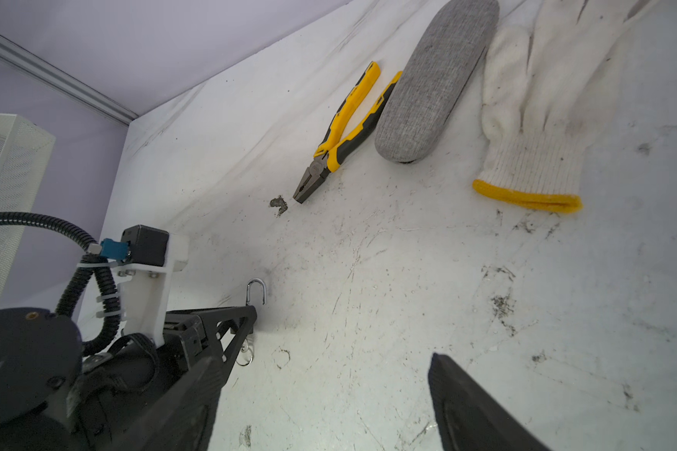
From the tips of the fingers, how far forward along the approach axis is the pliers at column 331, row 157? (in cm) Only counting the approach direction, the pliers at column 331, row 157 are forward of the fingertip plane by 22.9 cm.
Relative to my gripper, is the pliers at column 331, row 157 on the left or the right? Relative to my fingers, the pliers at column 331, row 157 are on my right.
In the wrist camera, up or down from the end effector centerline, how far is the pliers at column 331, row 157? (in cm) The up/down offset of the pliers at column 331, row 157 from the tool axis, in the gripper's own frame, is 1.8 cm up.
